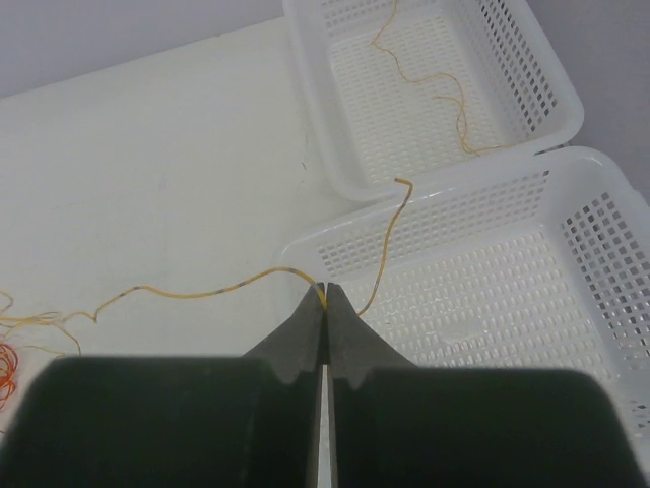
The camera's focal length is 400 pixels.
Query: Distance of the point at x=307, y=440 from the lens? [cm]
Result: 6.0 cm.
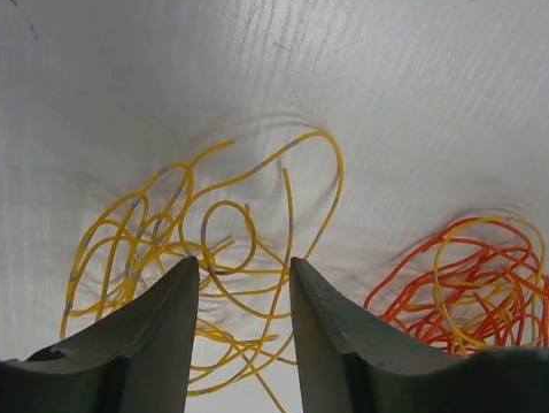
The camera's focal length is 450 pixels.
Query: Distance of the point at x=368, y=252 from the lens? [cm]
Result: 19.1 cm.
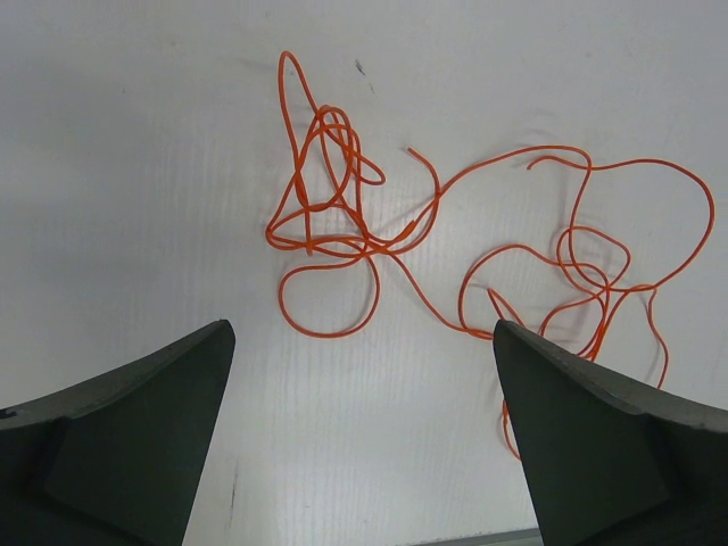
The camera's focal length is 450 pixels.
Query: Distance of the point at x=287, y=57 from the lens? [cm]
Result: 20.6 cm.
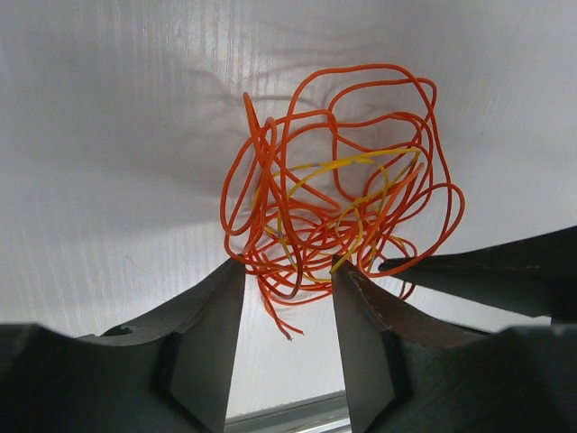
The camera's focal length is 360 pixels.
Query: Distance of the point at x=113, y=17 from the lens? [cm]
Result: 12.0 cm.
